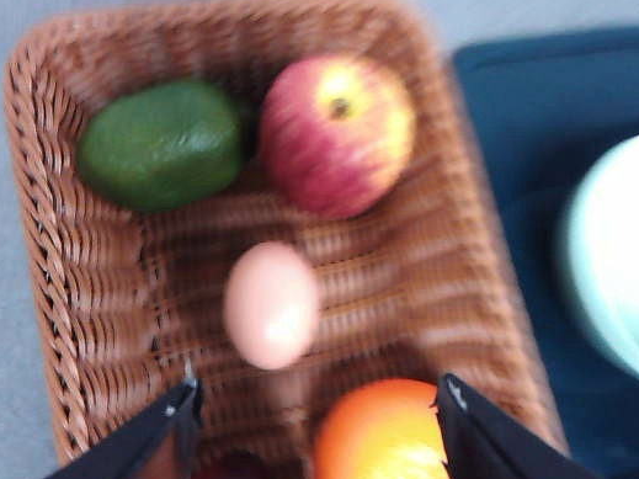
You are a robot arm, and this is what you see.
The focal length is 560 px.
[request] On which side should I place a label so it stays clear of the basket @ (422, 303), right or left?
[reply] left
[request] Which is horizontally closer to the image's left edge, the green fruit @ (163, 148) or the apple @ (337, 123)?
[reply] the green fruit
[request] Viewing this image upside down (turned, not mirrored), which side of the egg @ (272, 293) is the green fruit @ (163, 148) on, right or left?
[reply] right
